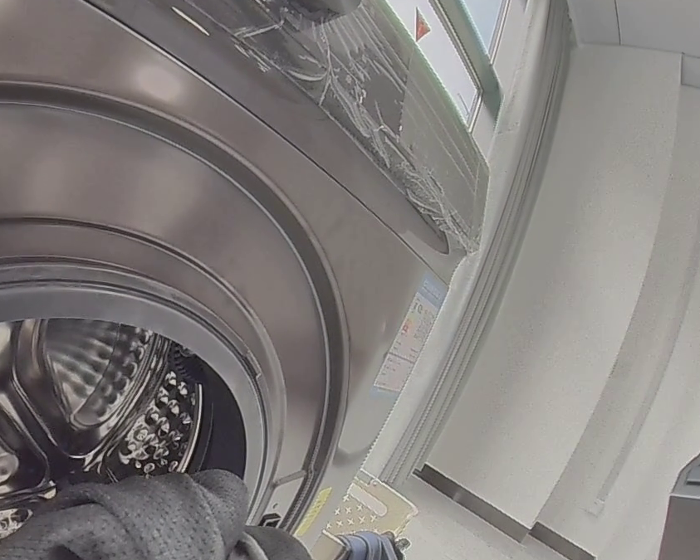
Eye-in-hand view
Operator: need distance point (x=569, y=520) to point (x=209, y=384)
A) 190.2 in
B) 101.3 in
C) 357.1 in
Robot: B
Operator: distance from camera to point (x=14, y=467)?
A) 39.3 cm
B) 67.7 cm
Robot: A
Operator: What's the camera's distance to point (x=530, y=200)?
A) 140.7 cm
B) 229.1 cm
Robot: B
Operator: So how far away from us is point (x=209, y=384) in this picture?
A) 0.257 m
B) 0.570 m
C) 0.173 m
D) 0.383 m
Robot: A
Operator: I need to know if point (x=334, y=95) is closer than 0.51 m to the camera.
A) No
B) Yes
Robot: B
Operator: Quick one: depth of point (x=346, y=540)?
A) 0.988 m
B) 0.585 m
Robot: B
